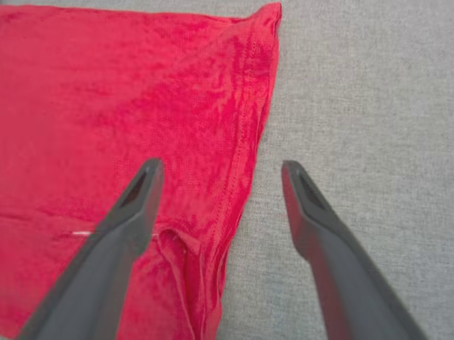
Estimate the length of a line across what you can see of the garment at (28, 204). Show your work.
Physical span ≈ 26.1 cm
Edge pixels: (7, 337), (60, 7)
Apparent span = √((60 − 7)² + (337 − 7)²) = 334 px
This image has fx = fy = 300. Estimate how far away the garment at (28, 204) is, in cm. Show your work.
Distance from the camera = focal length × physical span / apparent span = 300 × 26.1 / 334 = 23.4 cm
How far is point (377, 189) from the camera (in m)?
0.17
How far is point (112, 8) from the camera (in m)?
0.28
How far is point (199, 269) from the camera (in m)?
0.16
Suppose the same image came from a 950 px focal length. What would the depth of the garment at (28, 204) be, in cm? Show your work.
Distance from the camera = focal length × physical span / apparent span = 950 × 26.1 / 334 = 74.2 cm
